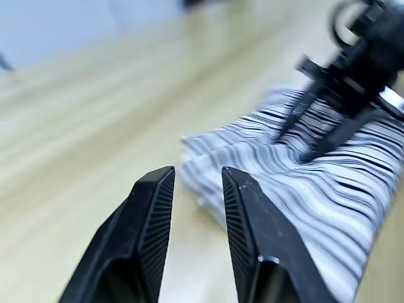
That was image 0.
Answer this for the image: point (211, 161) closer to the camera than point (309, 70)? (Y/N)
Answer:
Y
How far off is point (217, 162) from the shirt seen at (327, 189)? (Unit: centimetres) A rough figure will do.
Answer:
9
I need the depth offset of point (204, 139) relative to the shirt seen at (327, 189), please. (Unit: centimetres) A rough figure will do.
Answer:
5
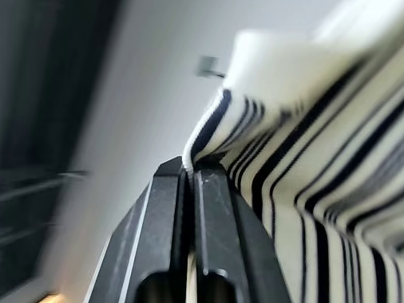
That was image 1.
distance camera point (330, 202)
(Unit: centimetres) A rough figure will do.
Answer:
12
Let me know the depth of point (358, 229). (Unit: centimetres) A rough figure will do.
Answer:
12
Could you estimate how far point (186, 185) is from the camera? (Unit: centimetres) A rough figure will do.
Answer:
7
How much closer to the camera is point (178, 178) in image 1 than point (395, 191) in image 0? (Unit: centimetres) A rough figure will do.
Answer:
7
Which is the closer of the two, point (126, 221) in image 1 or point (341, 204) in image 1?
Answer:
point (126, 221) in image 1
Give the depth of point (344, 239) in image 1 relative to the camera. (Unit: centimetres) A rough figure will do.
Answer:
12
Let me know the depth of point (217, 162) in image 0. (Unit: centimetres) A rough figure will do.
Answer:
16
